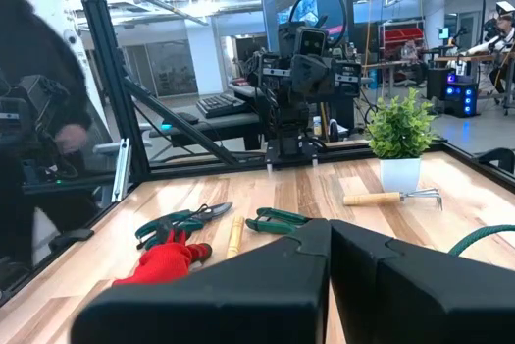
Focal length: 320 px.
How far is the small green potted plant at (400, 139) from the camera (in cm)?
49.9
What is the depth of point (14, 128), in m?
0.689
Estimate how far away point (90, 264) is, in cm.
44.2
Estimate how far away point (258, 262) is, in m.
0.062
